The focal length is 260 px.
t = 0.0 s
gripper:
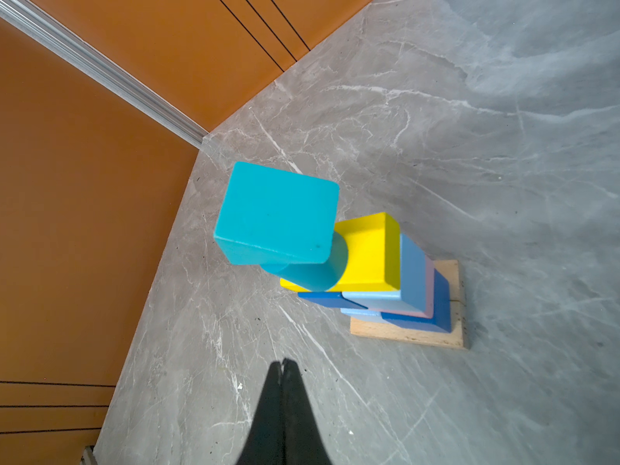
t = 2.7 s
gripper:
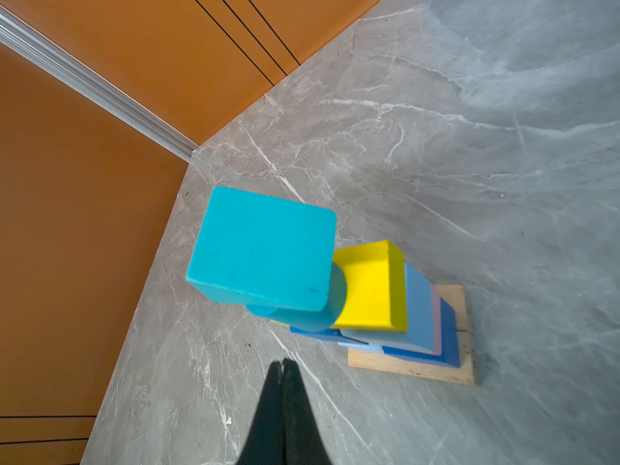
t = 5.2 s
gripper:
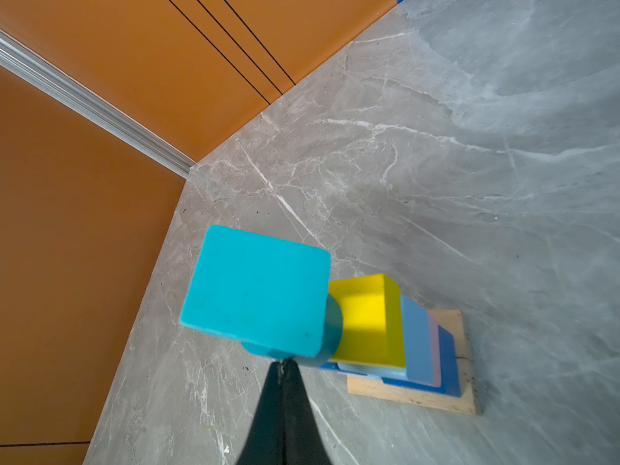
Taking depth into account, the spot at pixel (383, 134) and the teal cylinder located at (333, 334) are 24 cm apart.
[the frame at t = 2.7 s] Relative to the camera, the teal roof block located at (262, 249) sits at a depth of 7 cm.
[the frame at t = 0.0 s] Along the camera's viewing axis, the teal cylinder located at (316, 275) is 11 cm out.
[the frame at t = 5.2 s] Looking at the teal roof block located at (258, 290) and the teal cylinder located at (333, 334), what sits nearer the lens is the teal roof block.
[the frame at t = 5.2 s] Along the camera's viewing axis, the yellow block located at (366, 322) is 10 cm out.
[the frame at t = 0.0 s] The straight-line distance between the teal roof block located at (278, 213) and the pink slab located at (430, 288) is 10 cm.
